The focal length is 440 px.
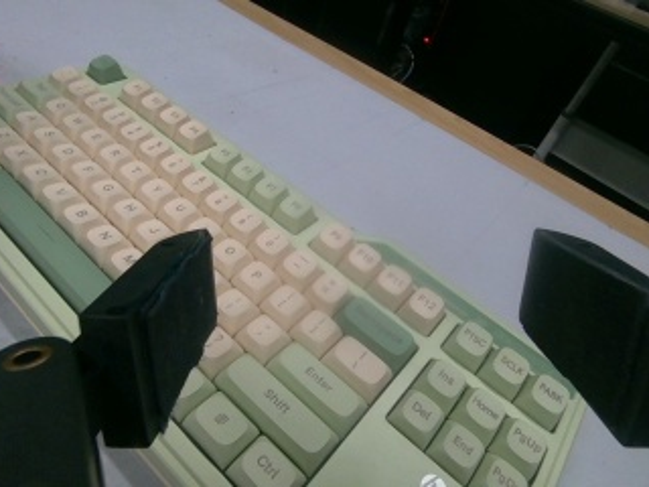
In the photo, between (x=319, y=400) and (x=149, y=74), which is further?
(x=149, y=74)

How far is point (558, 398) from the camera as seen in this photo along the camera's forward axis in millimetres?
185

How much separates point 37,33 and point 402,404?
0.428m

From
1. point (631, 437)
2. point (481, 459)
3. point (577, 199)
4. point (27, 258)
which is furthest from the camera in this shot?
point (577, 199)

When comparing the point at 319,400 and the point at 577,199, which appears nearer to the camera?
the point at 319,400

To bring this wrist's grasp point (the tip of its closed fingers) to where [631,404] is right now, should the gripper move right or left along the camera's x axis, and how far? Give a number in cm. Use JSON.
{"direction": "right", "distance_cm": 3.8}

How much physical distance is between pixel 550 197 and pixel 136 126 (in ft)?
1.119

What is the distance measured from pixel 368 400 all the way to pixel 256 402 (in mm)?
46

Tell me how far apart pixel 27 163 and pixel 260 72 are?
26.2 centimetres

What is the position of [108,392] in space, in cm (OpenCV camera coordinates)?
(-3.3, 2.3, 6.8)

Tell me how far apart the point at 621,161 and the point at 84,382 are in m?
1.726

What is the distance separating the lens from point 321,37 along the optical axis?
1554 mm

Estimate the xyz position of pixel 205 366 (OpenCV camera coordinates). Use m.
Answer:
(-0.046, 0.048, 0.173)

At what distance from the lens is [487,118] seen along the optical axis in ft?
5.595

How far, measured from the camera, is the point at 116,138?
26.0 cm

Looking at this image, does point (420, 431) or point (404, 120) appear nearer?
point (420, 431)

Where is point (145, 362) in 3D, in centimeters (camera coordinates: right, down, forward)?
(-2.7, 1.8, 6.8)

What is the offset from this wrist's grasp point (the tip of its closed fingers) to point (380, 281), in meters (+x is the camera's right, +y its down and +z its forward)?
(0.016, 0.012, 0.101)

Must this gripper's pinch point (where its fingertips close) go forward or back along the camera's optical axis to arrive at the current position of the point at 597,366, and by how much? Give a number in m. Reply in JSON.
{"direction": "back", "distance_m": 0.035}

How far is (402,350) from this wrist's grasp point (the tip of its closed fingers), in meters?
0.090

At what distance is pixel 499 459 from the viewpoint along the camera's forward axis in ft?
0.546

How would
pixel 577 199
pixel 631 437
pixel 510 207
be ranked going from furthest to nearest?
pixel 577 199 > pixel 510 207 > pixel 631 437

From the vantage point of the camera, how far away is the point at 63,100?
27.0cm

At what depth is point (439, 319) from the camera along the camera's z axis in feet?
0.692

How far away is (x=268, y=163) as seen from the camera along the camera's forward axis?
328 millimetres

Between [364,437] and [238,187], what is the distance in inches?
5.78

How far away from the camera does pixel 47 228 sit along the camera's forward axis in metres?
0.201
